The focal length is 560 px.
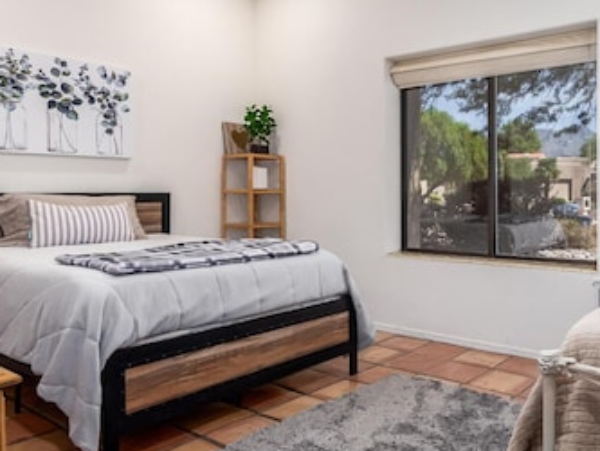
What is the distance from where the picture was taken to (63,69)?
3.88 metres

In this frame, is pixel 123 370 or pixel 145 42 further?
pixel 145 42

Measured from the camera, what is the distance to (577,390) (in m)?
1.01

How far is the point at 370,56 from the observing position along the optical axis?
397 cm

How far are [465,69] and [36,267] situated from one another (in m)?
2.64

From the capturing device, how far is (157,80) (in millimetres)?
4323

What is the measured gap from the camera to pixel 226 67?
4.69 meters

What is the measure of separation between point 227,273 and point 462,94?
214 cm

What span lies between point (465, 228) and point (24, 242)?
105 inches

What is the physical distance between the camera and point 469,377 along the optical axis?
9.78 feet

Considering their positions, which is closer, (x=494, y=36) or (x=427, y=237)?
(x=494, y=36)

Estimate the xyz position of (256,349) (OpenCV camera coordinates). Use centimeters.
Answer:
(-18, 56, 268)

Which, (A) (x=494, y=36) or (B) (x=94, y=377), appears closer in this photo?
(B) (x=94, y=377)

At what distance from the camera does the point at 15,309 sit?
2.65 meters

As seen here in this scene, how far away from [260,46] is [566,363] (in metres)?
4.34

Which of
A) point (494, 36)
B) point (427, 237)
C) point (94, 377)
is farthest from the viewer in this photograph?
point (427, 237)

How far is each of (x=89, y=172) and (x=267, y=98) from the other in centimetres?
151

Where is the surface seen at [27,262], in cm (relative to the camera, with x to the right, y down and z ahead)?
(-119, 16, 282)

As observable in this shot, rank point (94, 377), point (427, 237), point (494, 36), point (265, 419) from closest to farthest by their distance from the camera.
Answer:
point (94, 377) < point (265, 419) < point (494, 36) < point (427, 237)

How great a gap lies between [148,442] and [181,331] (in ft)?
1.58

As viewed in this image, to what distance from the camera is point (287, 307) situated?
112 inches

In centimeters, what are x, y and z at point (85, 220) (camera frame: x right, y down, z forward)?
(-122, -4, 362)

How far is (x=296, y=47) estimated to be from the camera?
14.8 ft
